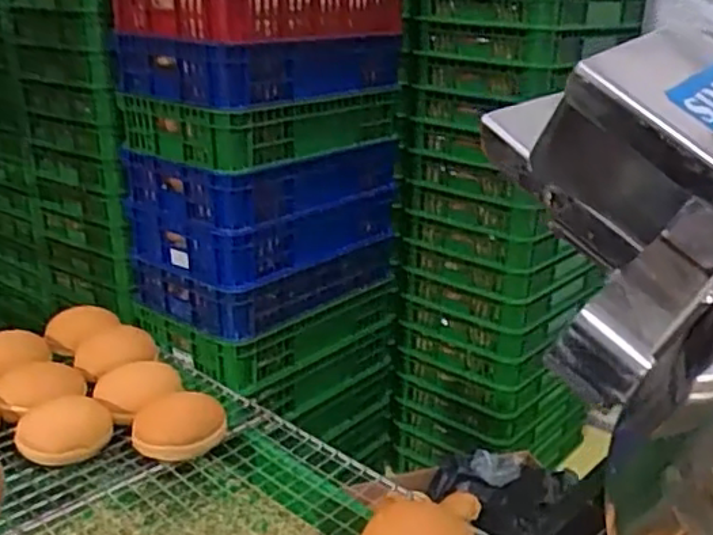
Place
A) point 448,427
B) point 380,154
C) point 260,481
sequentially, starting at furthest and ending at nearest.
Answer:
point 448,427 > point 380,154 > point 260,481

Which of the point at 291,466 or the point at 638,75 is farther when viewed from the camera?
the point at 291,466

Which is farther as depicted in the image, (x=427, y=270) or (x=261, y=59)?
(x=427, y=270)

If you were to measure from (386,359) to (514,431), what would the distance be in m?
0.425

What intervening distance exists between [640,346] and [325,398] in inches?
71.59

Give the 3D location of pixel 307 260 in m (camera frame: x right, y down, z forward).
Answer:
(-0.117, -0.018, 1.861)

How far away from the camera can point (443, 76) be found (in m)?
1.941

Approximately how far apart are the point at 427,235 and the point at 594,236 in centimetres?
178.4

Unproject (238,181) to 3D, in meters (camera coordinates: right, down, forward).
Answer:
(-0.243, -0.178, 1.600)

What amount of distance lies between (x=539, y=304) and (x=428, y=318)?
0.339 meters

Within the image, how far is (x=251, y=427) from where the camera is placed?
104.1 centimetres

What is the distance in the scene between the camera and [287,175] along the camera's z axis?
1709 mm

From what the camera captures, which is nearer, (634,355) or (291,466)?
(634,355)

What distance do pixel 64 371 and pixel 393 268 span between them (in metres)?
1.178

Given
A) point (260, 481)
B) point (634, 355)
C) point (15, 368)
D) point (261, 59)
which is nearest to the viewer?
point (634, 355)

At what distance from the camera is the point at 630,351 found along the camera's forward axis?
257mm

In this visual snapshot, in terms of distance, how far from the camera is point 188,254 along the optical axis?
1756mm

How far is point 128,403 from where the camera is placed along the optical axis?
3.414 feet

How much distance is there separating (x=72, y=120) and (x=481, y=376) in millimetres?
1251

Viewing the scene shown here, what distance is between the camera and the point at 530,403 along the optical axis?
2.101 metres

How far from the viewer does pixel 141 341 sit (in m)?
1.175

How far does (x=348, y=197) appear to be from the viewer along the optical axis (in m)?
1.935

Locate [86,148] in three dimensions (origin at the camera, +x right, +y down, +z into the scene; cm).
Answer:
(-63.8, -28.1, 185.6)
